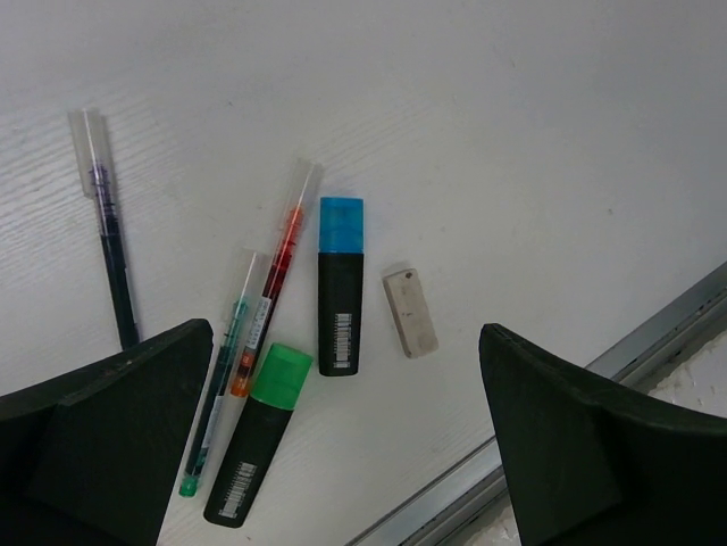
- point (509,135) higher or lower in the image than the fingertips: higher
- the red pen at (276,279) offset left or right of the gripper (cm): left: 4.2
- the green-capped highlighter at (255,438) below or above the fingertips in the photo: below
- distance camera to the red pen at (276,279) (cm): 25.3
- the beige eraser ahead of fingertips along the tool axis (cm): 7.7
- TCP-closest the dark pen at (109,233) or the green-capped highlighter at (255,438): green-capped highlighter
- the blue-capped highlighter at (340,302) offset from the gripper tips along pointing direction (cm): 7.2
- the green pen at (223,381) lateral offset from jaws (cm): left: 7.1
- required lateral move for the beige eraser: right
